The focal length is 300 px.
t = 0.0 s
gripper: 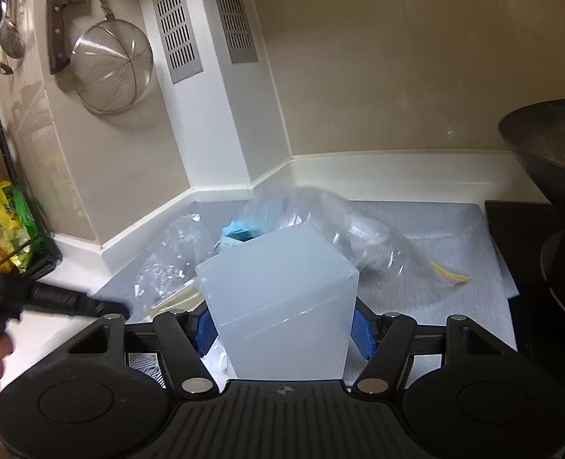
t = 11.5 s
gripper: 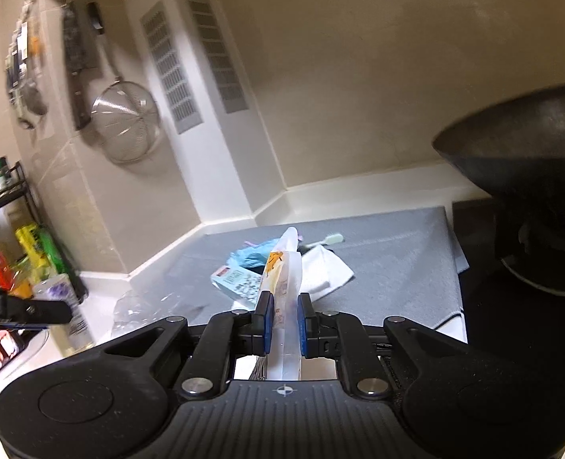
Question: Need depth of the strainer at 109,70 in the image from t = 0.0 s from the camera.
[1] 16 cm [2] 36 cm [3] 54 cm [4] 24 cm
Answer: [2] 36 cm

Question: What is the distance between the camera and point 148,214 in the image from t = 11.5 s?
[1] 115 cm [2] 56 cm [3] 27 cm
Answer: [2] 56 cm

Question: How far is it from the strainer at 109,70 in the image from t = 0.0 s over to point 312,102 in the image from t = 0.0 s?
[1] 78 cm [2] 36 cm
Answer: [2] 36 cm

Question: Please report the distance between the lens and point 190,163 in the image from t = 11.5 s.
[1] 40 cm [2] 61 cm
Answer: [2] 61 cm

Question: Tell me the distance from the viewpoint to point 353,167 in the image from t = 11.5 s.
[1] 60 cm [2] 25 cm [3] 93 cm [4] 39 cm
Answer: [1] 60 cm

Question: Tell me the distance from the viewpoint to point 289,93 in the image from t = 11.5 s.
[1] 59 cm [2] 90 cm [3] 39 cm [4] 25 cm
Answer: [1] 59 cm

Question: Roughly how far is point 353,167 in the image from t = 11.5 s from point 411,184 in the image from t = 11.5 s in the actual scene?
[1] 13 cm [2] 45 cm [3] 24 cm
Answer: [1] 13 cm

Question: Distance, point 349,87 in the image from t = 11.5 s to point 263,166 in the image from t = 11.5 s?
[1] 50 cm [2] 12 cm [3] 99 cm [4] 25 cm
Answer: [4] 25 cm

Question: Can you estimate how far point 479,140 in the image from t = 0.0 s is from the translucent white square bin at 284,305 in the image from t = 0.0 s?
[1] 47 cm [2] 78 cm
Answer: [1] 47 cm

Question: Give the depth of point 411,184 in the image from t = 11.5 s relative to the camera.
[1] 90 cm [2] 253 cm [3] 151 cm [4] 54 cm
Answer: [4] 54 cm

